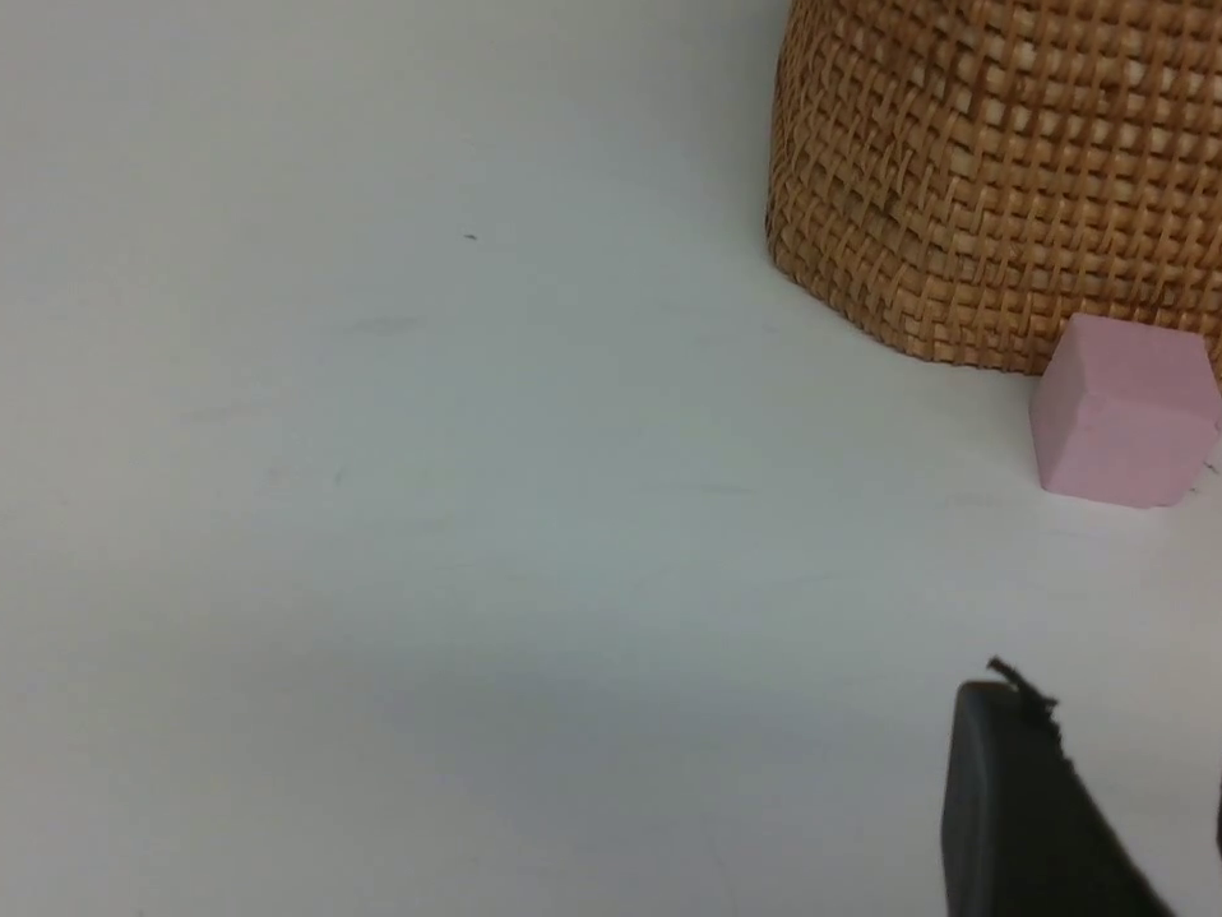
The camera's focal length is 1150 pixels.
### the pink cube how wide
(1) 51 millimeters
(2) 31 millimeters
(1) 51 millimeters

### So how far away from us is the pink cube in this picture?
(1) 199 millimeters
(2) 139 millimeters
(3) 286 millimeters
(4) 411 millimeters
(3) 286 millimeters

